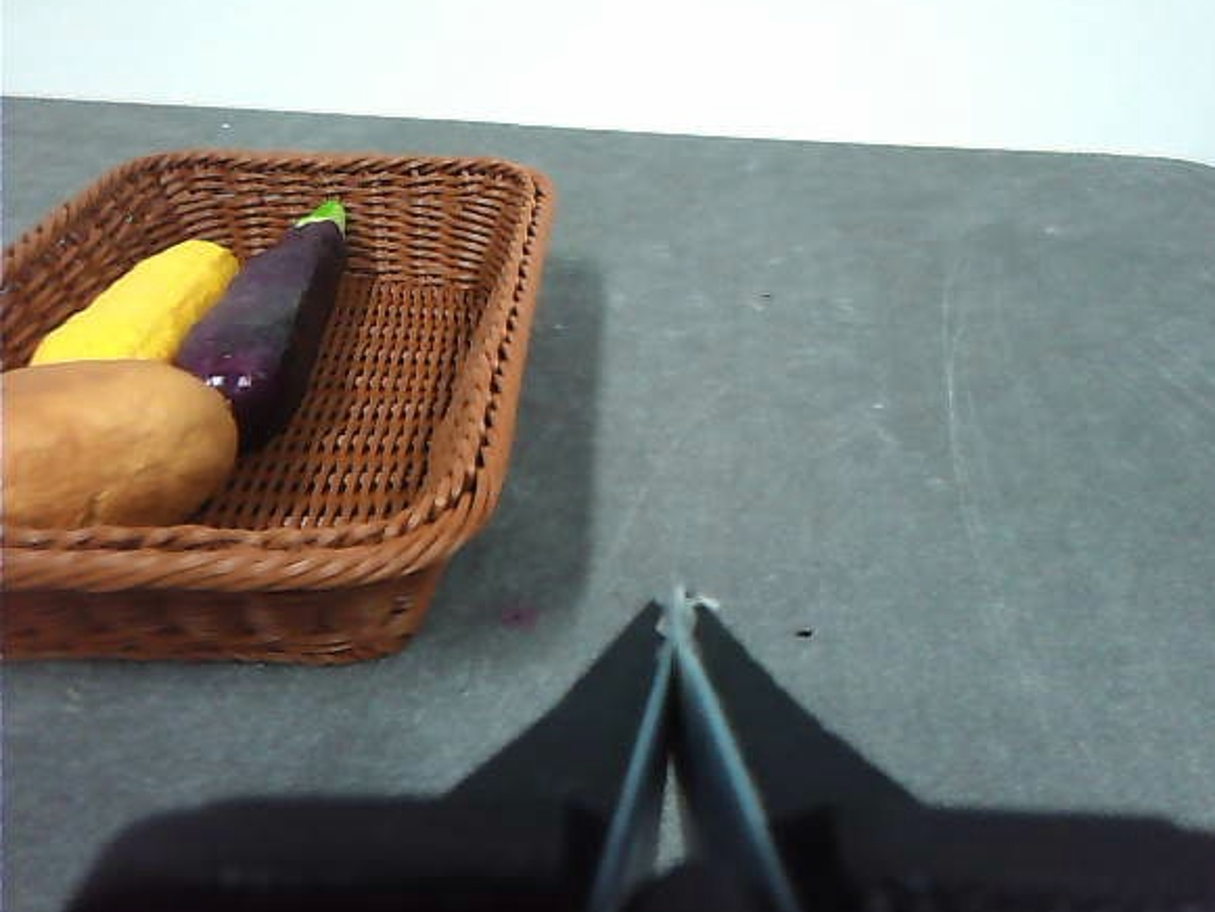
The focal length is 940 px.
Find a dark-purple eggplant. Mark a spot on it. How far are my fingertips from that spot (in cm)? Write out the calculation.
Where the fingertips would meet: pixel (685, 620), depth ≈ 13.4 cm
Dark-purple eggplant: pixel (268, 318), depth ≈ 33.8 cm
Forward = object depth - fingertip depth = 33.8 - 13.4 = 20.4 cm
Right of the fingertips ≈ -14.9 cm
Down from the fingertips ≈ -6.9 cm
Straight-line distance = √(forward² + right² + down²) = √(20.4² + (-14.9)² + (-6.9)²) = 26.2 cm
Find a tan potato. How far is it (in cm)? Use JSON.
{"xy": [105, 444], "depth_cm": 25.2}
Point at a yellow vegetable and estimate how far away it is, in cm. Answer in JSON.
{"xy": [143, 302], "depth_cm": 33.8}
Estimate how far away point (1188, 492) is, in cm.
36.2
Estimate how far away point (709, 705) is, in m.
0.10
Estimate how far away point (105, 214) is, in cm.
39.3
